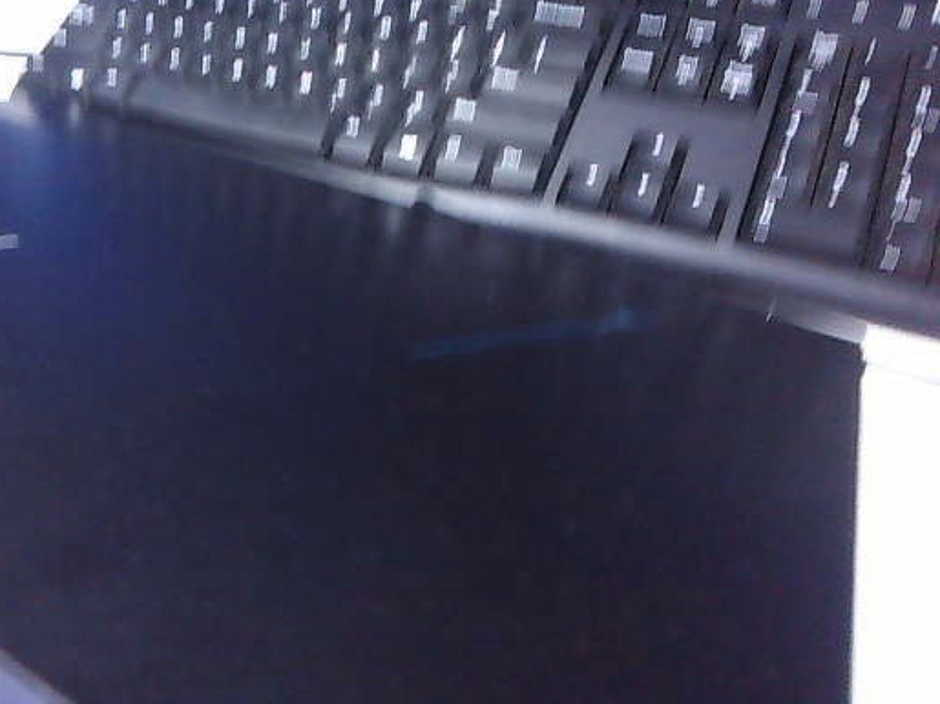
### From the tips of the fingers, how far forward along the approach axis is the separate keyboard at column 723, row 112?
approx. 241 millimeters

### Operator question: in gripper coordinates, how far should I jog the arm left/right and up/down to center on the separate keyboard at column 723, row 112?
140 millimeters to the right and 35 millimeters down

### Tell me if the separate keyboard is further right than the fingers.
yes

